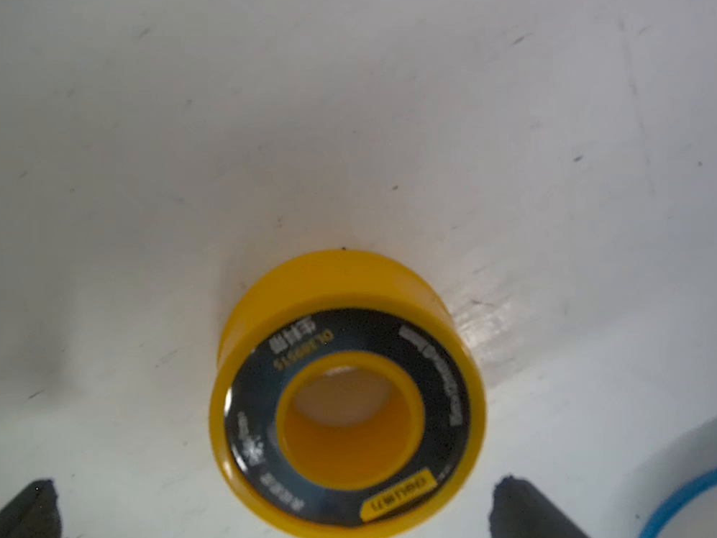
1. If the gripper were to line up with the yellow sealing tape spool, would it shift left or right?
Right
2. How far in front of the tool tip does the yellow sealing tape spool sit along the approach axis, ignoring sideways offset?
Roughly 2 centimeters
